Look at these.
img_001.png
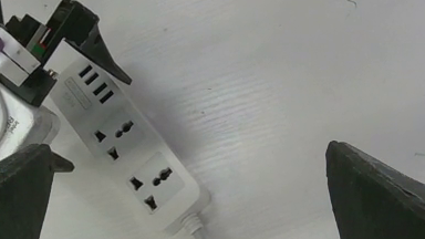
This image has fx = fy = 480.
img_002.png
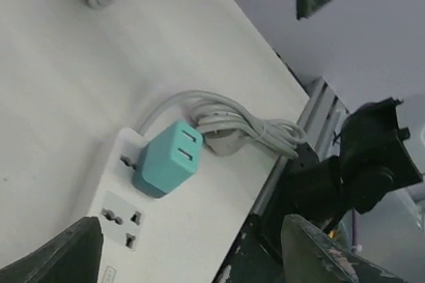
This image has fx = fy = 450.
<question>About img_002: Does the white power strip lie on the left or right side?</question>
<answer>left</answer>
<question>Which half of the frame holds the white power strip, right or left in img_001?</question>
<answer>left</answer>
